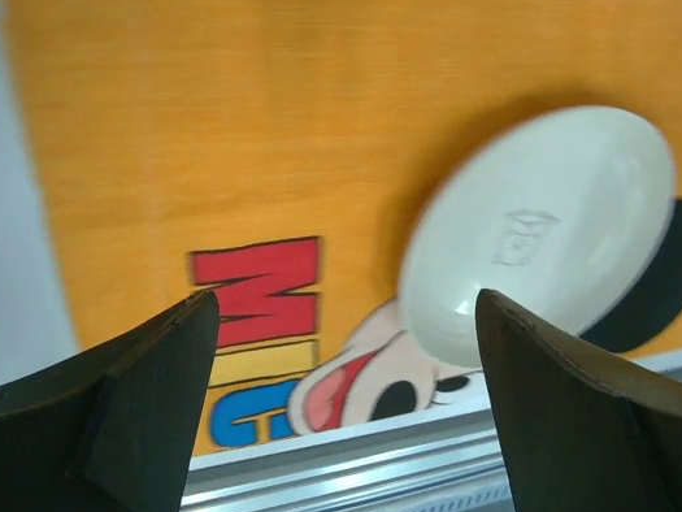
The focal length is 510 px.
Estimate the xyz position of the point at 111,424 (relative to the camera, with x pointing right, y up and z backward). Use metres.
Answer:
(-0.038, -0.028, -0.084)

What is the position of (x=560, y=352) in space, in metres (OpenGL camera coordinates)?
(0.041, -0.018, -0.095)

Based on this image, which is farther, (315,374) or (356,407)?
(356,407)

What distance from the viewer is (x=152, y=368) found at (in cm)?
10.1

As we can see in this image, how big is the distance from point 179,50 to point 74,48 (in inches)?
1.63

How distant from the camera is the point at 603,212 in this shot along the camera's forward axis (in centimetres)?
34.9

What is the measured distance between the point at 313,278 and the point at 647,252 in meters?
0.242

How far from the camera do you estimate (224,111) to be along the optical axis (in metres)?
0.235

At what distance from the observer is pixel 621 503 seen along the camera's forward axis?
7.1cm

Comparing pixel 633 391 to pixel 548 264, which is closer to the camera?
pixel 633 391

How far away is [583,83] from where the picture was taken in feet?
0.948

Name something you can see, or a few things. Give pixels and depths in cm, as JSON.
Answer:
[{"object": "plate", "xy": [543, 230], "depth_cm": 34.4}]

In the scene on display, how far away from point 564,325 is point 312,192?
235mm

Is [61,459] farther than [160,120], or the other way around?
[160,120]

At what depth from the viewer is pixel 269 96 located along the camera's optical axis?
0.781 feet

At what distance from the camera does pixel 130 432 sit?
3.61 inches

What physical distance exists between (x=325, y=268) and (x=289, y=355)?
0.070 m

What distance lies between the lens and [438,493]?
50.6cm
